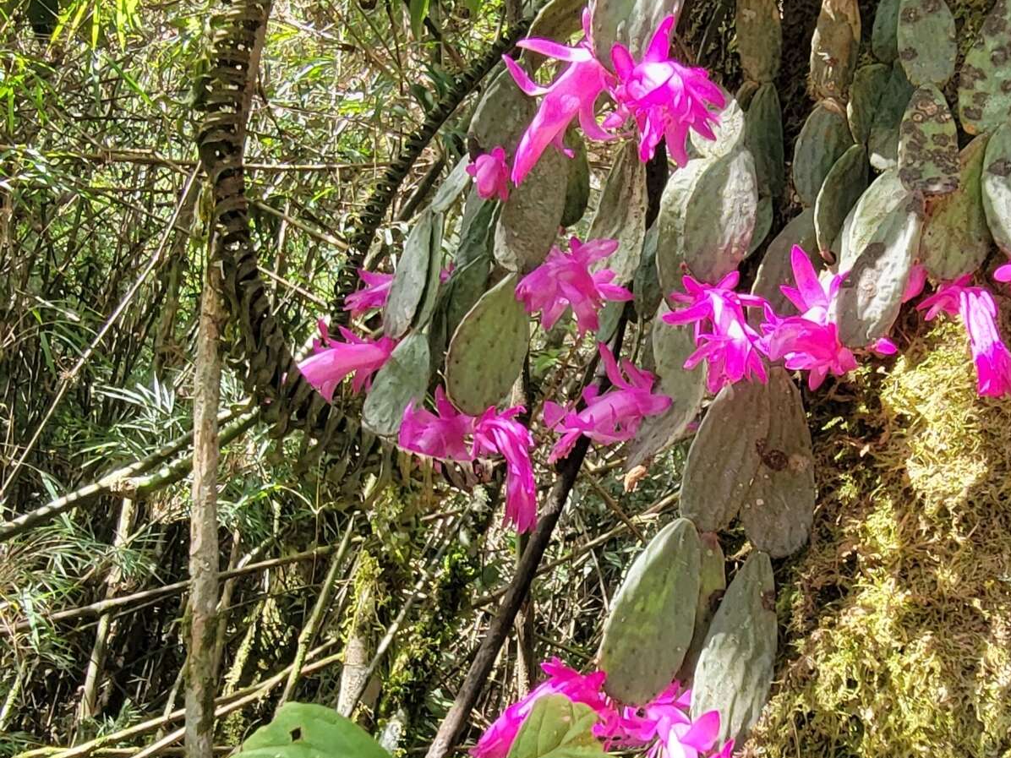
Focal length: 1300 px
Tell me how wide the pink flower at pixel (560, 98) is. (in millimeters) No need to be exact. Answer: The breadth of the pink flower at pixel (560, 98) is about 36 mm.
Could you tell me how long the flat cactus segment at pixel (739, 651) is in the real world? (in millimeters) No need to be exact. Answer: In the real world, the longest dimension of the flat cactus segment at pixel (739, 651) is about 55 mm.
What is the length of the pink flower at pixel (560, 98) at its widest or tallest, whichever is longer? (in millimeters) No need to be exact. Answer: The estimated length of the pink flower at pixel (560, 98) is 54 mm.
Tell me the distance between the pink flower at pixel (560, 98) and the flat cactus segment at pixel (739, 651). (in millimeters) No need to be exact. Answer: Measured in 3D, the distance from the pink flower at pixel (560, 98) to the flat cactus segment at pixel (739, 651) is 168 mm.
